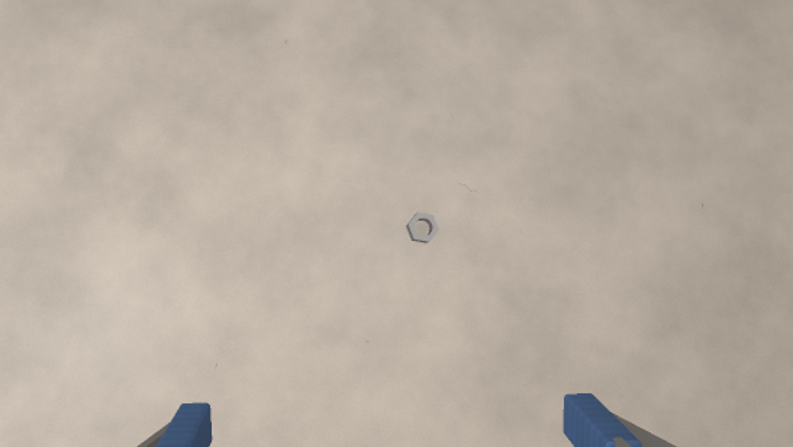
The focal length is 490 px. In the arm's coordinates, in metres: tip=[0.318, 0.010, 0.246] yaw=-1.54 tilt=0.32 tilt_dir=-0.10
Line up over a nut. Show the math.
Nut: at (428, 221)
Spot straight below the gripper: (348, 344)
Error right in the image: about 0.049 m
Error up in the image: about 0.070 m
Image right, in the arm's axes = (cos(yaw), sin(yaw)) = (cos(-1.54), sin(-1.54)) = (0.031, -1.000)
Image up, in the arm's axes = (-sin(yaw), cos(yaw)) = (1.000, 0.031)
Move = error right * image right + error up * image up = 0.049 * (0.031, -1.000) + 0.070 * (1.000, 0.031) = (0.072, -0.047) m
Target = tip + move = (0.318, 0.010) + (0.072, -0.047) = (0.390, -0.037) m
Distance to move = sqrt(0.072^2 + (-0.047)^2) = 0.086 m
Lined up to begin with (within 0.02 m)? 0.086 >= 0.02, so no
